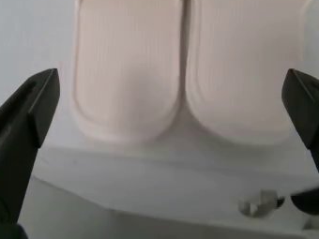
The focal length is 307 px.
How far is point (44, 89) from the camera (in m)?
0.11
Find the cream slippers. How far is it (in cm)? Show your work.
Pixel: (177, 29)
Edges: (76, 35), (301, 35)
Span in pixels = 301 - 76 = 225 px
Real span ≈ 17.5 cm
Distance = focal length · real span / span in pixels = 307 · 17.5 / 225 = 23.9 cm
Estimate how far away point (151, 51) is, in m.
0.23
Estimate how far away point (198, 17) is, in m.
0.24
